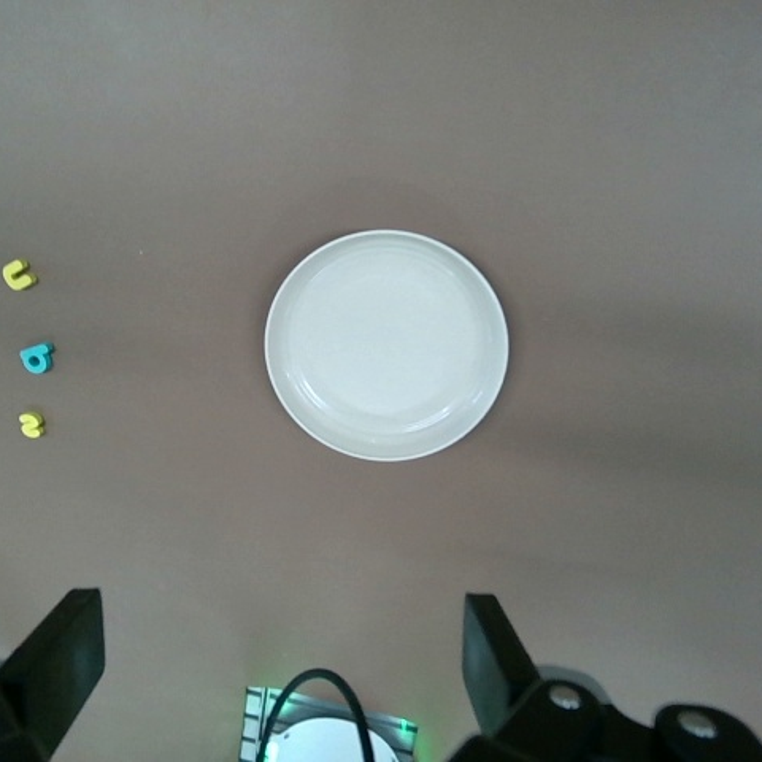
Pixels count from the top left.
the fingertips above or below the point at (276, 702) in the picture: Above.
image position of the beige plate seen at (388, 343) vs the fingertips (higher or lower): Higher.
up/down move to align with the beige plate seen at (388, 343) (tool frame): 5 cm up.
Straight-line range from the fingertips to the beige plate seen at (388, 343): 37 cm.
